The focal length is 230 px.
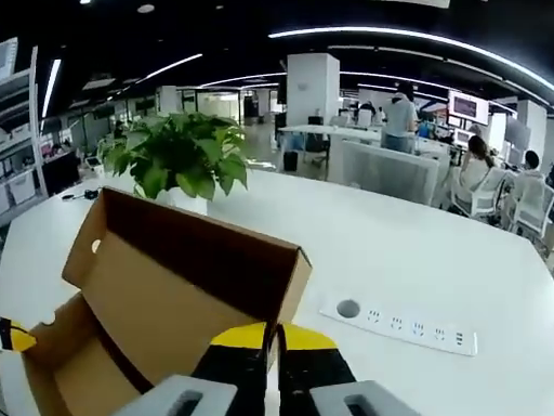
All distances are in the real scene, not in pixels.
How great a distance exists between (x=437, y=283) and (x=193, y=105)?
20.907 feet

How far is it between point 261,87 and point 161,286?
239.27 inches

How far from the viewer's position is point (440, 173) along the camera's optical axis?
221.2 centimetres

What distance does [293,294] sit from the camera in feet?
0.402

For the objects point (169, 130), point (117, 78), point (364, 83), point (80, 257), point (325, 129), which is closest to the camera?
point (80, 257)

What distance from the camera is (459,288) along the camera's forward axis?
0.344 metres

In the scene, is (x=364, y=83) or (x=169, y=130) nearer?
(x=169, y=130)

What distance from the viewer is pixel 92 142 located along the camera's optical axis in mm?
4482

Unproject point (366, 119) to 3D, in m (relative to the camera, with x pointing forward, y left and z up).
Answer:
(4.393, -1.910, 1.905)

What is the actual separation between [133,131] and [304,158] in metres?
4.086

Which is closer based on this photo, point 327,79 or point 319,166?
point 319,166

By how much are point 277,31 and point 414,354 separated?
4.676 metres

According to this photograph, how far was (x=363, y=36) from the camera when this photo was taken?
343.6 cm

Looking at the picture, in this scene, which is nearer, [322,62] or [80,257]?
[80,257]

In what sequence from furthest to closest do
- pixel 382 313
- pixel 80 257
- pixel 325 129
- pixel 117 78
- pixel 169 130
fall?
1. pixel 117 78
2. pixel 325 129
3. pixel 169 130
4. pixel 382 313
5. pixel 80 257

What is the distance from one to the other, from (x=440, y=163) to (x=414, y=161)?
6.701 ft

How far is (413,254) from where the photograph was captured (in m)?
0.468

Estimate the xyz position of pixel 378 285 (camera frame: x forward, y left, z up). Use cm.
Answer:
(38.5, -19.2, -14.5)

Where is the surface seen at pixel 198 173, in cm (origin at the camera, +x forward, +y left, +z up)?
(48.3, 17.3, 7.6)

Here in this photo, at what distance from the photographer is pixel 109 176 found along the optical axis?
115.4 cm

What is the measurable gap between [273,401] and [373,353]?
0.154 metres

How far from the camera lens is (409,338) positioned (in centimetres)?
26.7

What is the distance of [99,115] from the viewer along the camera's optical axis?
14.573 feet
